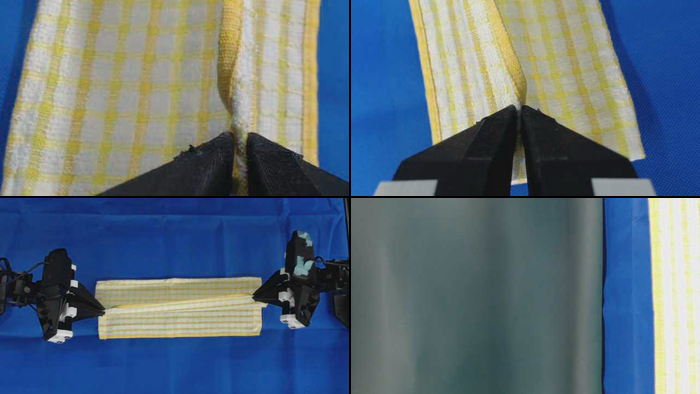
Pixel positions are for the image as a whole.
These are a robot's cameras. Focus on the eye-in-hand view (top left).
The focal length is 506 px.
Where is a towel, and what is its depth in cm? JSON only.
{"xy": [148, 62], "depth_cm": 22.7}
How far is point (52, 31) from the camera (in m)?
0.222
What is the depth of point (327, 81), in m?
0.256
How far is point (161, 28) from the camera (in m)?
0.232
